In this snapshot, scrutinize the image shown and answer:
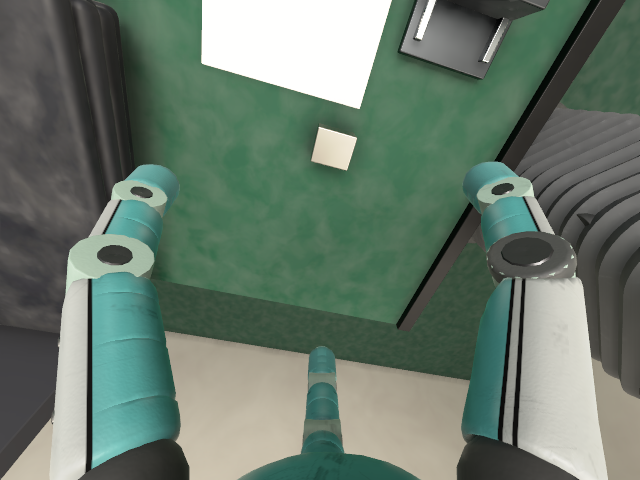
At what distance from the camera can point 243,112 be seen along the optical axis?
0.368 m

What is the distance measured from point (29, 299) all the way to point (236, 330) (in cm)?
144.8

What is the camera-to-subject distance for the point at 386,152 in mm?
397

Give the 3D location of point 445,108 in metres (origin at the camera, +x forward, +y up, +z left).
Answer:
(0.365, 0.189, -0.180)

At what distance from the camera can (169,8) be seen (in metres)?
0.310

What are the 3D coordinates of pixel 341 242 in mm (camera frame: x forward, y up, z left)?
(481, -5, -41)

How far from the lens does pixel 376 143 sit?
15.35 inches

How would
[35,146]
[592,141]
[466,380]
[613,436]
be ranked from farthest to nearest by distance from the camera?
[466,380]
[613,436]
[592,141]
[35,146]

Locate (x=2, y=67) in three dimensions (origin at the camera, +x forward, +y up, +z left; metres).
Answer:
(0.221, 0.150, 0.276)

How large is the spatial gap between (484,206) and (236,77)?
372 millimetres

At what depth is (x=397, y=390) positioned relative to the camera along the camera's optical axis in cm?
177.4

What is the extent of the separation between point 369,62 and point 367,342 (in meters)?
1.736

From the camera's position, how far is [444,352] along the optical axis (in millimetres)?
1822

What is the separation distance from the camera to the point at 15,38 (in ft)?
0.692

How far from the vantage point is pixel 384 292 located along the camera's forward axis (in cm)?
54.6

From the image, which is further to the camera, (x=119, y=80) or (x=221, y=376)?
(x=221, y=376)

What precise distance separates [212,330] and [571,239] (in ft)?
5.965

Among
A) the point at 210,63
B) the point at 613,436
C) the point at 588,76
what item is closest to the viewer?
the point at 210,63

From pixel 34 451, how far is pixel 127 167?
5.234ft

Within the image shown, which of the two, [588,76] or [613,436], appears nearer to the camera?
[588,76]

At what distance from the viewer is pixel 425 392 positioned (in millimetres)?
1816

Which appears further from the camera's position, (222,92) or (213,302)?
(213,302)

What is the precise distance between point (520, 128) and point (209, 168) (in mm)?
471
